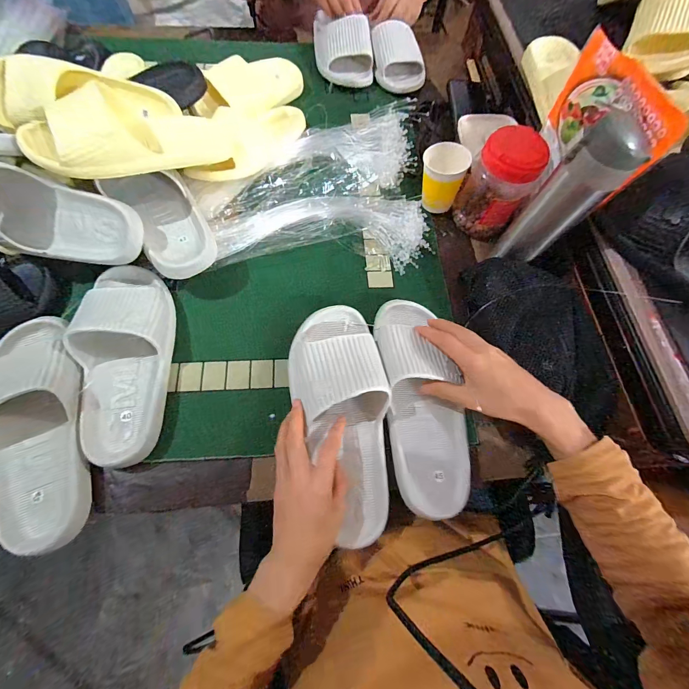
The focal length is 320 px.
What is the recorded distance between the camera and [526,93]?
1.744 ft

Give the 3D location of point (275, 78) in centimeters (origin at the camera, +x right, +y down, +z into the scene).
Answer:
(-13.6, -52.6, 63.0)

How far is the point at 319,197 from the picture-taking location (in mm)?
511

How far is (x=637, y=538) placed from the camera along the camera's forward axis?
28.2cm

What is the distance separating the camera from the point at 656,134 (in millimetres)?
323

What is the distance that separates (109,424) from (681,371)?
64.5 cm

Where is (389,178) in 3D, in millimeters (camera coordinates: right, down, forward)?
(75, -280, 537)

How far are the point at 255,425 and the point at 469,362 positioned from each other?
27.1 centimetres

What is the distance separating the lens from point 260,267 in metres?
0.484

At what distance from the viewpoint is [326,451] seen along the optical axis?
0.354 meters

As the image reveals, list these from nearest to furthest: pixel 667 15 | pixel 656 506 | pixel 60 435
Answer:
pixel 656 506 → pixel 60 435 → pixel 667 15

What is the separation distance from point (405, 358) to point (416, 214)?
0.851ft

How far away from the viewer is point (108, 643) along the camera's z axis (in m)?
0.812

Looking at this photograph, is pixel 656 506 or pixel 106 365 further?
pixel 106 365

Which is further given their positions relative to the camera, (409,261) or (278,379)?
(409,261)

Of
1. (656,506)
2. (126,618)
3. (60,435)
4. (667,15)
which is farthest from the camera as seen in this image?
(126,618)

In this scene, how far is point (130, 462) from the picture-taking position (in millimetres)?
366

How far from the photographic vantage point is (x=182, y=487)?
388 mm

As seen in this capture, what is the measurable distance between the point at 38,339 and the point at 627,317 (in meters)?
0.711

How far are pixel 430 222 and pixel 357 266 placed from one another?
150 millimetres

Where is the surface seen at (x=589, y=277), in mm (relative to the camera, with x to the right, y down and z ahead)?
(333, -91, 433)

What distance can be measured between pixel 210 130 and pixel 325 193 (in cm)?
19.5

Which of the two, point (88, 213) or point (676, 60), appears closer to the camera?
point (88, 213)
